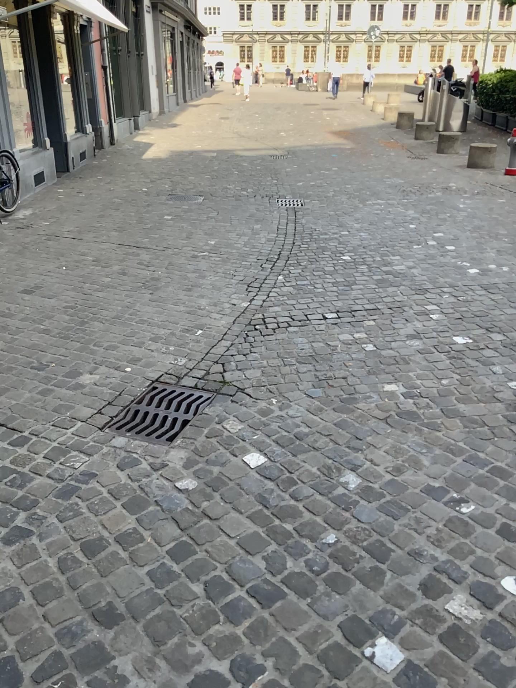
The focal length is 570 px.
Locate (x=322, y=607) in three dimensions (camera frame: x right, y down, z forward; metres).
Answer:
(0.20, 0.84, 1.77)

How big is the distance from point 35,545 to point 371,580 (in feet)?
3.85

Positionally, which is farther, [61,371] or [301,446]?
[61,371]

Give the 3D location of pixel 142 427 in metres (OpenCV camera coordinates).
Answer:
(-0.56, 0.45, 2.79)

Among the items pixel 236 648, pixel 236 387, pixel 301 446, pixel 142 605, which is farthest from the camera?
pixel 236 387

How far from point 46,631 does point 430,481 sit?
4.92 feet

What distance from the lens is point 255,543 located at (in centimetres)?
204

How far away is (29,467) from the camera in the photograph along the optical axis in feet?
8.02

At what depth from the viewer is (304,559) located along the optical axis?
1.96m

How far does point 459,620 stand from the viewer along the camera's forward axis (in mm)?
1706

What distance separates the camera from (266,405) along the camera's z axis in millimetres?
2953

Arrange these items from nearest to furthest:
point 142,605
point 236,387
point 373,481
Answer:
point 142,605 < point 373,481 < point 236,387

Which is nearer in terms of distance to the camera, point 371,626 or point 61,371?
point 371,626

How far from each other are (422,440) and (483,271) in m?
2.75

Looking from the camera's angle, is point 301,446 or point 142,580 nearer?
point 142,580

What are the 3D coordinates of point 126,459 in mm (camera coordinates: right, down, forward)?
(-582, 548, 2537)

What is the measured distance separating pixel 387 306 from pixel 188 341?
4.91ft

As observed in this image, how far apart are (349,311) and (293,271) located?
3.15ft

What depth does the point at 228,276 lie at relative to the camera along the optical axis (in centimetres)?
479

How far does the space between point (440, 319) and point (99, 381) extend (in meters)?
2.31

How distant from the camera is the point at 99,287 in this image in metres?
4.53

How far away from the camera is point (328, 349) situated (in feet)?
11.6

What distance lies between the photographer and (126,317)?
158 inches
